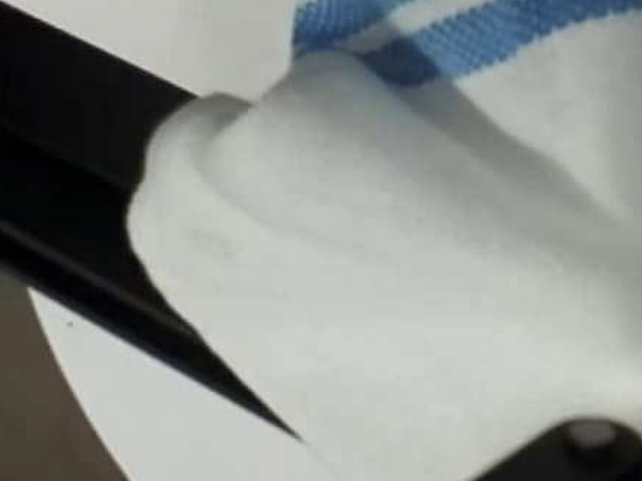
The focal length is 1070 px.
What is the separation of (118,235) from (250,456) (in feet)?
1.598

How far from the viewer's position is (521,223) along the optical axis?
16.5cm

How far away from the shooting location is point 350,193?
0.577 feet

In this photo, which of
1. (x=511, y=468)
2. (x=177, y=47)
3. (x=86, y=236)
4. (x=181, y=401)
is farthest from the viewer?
(x=181, y=401)

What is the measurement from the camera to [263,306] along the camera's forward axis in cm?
19.2

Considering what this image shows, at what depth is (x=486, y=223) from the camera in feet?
0.547

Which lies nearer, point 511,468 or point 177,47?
point 511,468

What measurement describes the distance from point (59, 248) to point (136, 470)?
1.828 ft

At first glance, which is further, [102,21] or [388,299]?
[102,21]

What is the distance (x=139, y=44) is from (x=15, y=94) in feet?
0.941

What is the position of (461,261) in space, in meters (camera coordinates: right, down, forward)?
(0.022, 0.003, 0.168)

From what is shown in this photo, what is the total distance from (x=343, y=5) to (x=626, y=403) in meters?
0.084

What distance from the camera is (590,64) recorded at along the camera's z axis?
163 millimetres

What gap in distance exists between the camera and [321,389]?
192 mm

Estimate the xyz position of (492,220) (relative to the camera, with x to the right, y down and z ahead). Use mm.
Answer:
(27, -3, 166)

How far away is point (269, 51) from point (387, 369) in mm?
404

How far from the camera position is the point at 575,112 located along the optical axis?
0.539ft

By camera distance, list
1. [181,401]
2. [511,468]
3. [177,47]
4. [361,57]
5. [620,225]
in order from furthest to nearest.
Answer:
[181,401] > [177,47] > [361,57] > [620,225] > [511,468]

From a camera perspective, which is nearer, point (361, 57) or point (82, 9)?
point (361, 57)

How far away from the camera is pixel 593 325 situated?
0.520 feet

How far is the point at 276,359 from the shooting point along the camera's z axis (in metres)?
0.195

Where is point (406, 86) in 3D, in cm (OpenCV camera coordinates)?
(1.4, -2.6, 18.2)
